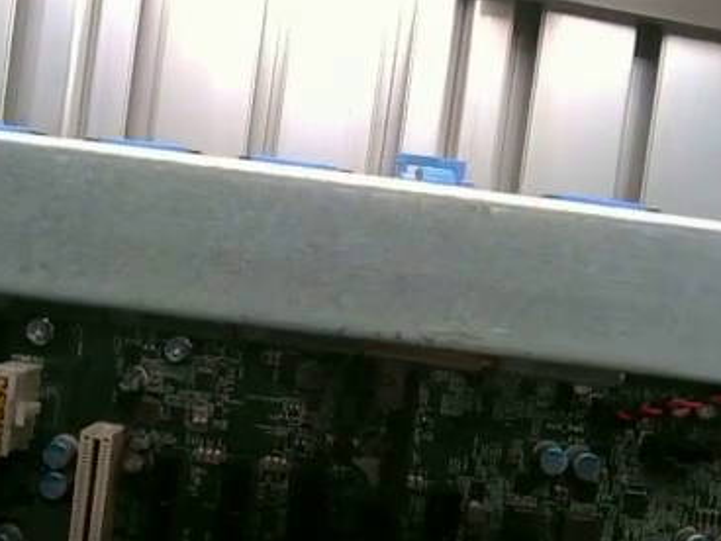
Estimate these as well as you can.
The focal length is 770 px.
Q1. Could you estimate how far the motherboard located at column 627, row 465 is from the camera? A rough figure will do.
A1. Its depth is about 23 cm.

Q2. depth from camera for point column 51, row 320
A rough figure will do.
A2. Around 23 cm.

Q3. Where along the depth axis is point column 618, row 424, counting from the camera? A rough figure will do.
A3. Maybe 23 cm.

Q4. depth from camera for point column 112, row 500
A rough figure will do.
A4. Its depth is about 22 cm.

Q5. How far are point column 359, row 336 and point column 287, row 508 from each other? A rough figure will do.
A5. About 16 cm, straight-line.

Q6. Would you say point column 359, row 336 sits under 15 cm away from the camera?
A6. Yes

